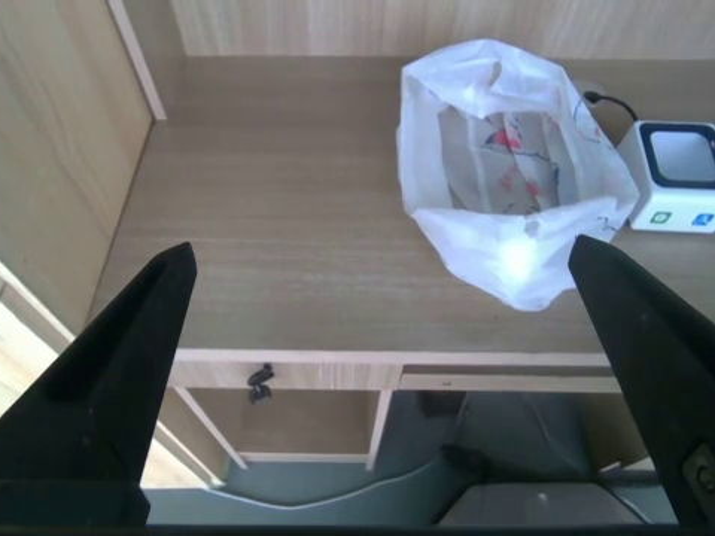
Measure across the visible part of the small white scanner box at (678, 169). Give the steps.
Actual span: about 12.2 cm
Edge pixels: (676, 231), (681, 123)
Span in pixels = sqrt((681 - 676)^2 + (231 - 123)^2) = 108 px
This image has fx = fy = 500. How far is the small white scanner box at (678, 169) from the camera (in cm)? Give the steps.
Distance = focal length * actual span / span in pixels = 500 * 12.2 / 108 = 56.5 cm
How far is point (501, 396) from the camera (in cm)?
116.5
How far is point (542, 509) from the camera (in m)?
1.024
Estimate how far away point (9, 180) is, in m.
0.375
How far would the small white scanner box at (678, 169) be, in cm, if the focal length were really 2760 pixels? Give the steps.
Distance = focal length * actual span / span in pixels = 2760 * 12.2 / 108 = 311.8 cm
